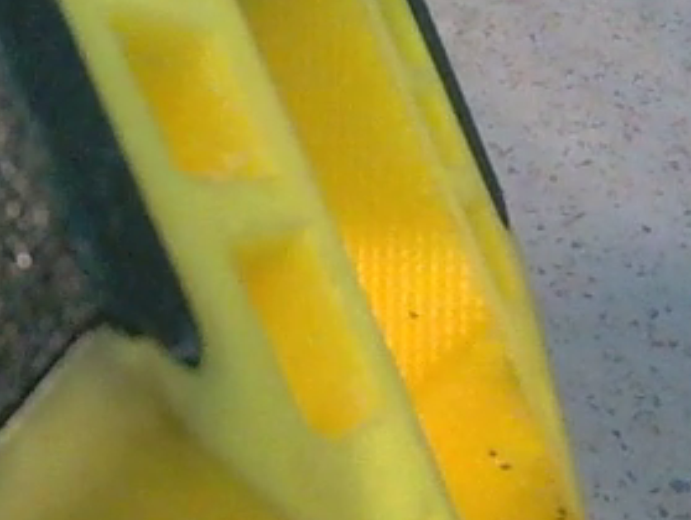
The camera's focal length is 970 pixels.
which one is more distant pixel (115,442) or pixel (496,340) Answer: pixel (496,340)
depth from camera for pixel (551,449)
I need it in centimetres. Answer: about 8.5 cm
Tell me how far into the scene pixel (424,412) sits, measured from the camera. I need it in centimetres. Answer: about 8.4 cm
From this vantage point, how far off is pixel (295,45), in centimetres? Answer: about 8.9 cm
Work out which of pixel (340,325) and pixel (603,486) is closer to the camera. Answer: pixel (340,325)
